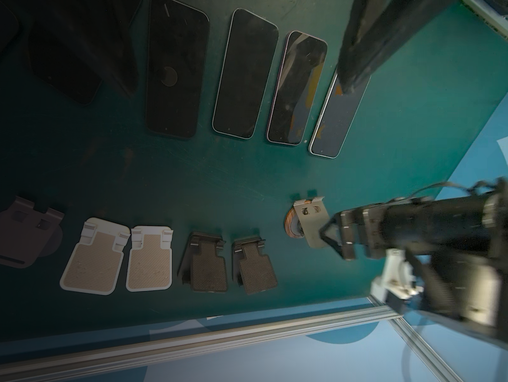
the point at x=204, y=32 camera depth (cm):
28
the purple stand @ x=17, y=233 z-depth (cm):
28
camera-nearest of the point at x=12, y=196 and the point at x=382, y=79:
point at x=12, y=196
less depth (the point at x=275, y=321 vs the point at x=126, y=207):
point at x=126, y=207
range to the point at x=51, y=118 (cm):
27
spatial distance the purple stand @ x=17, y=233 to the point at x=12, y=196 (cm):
5
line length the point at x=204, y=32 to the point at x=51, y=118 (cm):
22
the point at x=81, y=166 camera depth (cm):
30
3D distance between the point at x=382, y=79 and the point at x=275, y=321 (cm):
59
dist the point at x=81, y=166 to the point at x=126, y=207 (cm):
9
